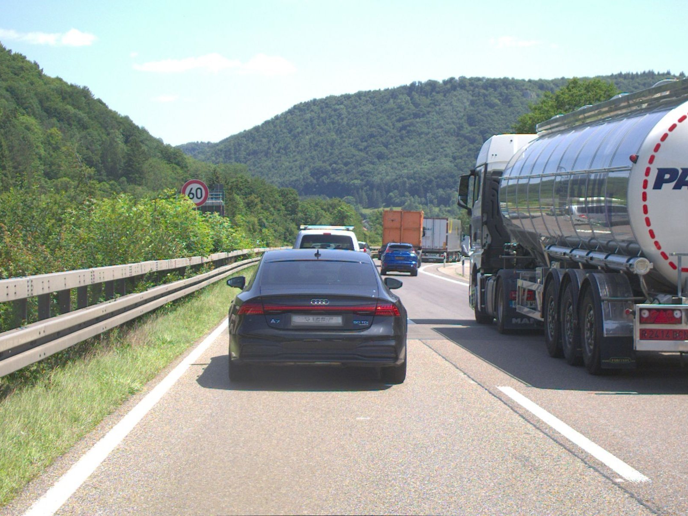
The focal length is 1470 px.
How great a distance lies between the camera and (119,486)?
29.4 ft

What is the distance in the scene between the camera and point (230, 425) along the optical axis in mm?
11854

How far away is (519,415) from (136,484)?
183 inches

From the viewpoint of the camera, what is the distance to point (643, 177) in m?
15.3

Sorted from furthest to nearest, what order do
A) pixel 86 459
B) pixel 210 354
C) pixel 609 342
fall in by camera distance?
1. pixel 210 354
2. pixel 609 342
3. pixel 86 459

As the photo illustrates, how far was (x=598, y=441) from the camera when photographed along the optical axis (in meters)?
11.2

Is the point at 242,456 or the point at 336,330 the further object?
the point at 336,330

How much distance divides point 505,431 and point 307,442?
5.62ft

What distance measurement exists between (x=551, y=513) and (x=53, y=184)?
14865 millimetres

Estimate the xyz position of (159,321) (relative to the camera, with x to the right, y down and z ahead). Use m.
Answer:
(-2.80, 0.96, 22.36)

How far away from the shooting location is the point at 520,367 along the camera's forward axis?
17764 mm

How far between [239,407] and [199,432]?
1879 mm

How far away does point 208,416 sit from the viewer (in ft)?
41.1

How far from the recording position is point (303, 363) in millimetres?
14397

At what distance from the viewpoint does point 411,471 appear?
9613mm

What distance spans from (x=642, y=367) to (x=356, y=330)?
3.41 metres

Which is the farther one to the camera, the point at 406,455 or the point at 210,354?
the point at 210,354

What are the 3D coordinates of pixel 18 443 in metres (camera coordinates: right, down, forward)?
(-2.17, 1.23, 9.81)

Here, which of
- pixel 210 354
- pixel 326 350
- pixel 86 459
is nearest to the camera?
pixel 86 459

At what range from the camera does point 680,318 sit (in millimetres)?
14369

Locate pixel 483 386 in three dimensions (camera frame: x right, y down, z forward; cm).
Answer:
(145, 133, 1541)

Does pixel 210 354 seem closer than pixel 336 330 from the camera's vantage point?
No

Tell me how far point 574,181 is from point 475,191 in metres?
8.99
